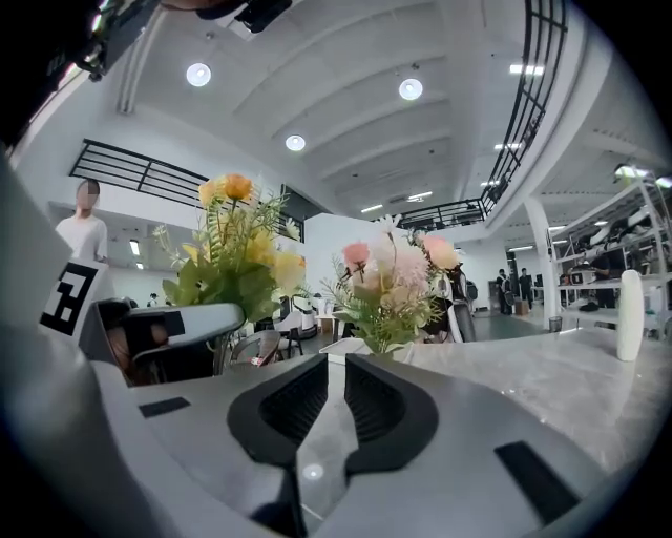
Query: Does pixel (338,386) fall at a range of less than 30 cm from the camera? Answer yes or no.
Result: no
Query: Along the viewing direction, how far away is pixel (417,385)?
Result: 5.9 cm
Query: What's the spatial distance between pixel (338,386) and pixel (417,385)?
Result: 46.0 cm
